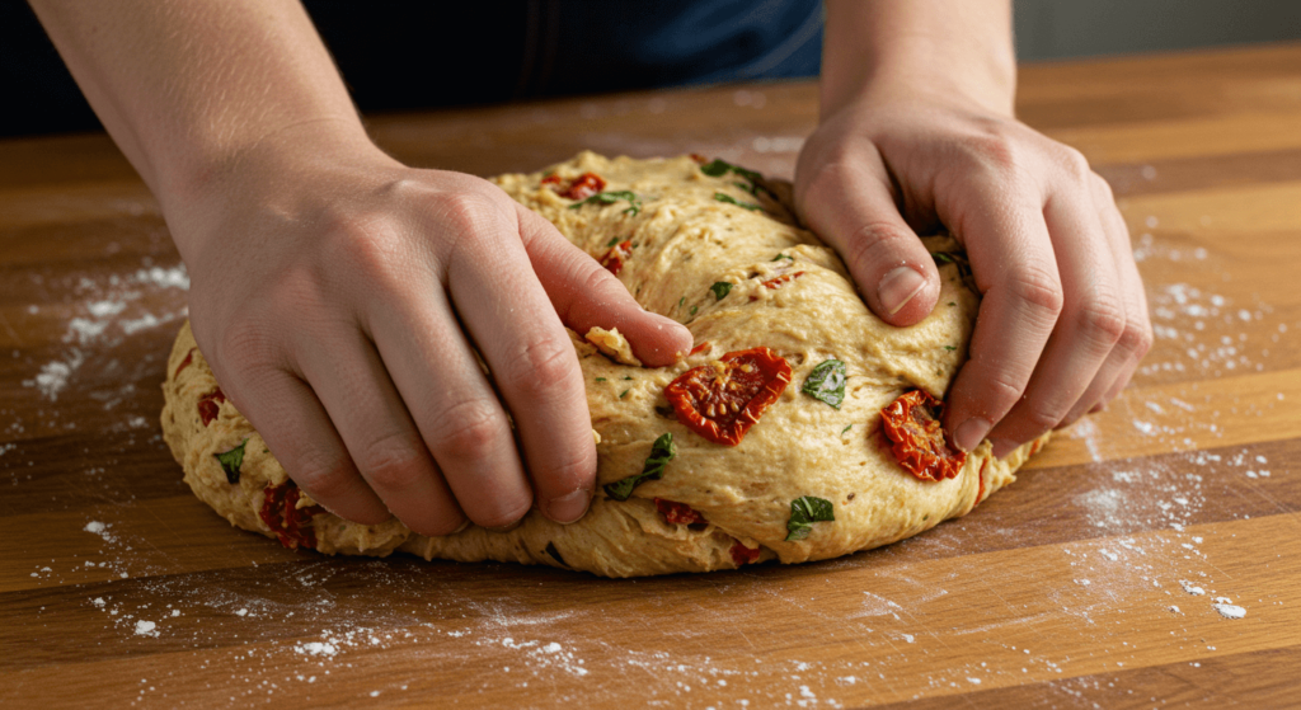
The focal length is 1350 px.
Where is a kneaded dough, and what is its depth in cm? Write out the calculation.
Pixel: (638, 399)
Opposite edges: (175, 457), (963, 353)
Apparent span = √((963 - 175)² + (457 - 353)²) = 795 px
Actual span ≈ 25.2 cm
Distance = focal length × actual span / apparent span = 1350 × 25.2 / 795 = 42.8 cm
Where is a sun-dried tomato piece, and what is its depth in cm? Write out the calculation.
Pixel: (728, 393)
Opposite edges: (679, 418), (789, 365)
Apparent span = √((789 - 679)² + (418 - 365)²) = 122 px
Actual span ≈ 3.8 cm
Distance = focal length × actual span / apparent span = 1350 × 3.8 / 122 = 42.0 cm
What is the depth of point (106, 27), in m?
0.449
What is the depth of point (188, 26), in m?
0.440
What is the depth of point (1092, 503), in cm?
46.3
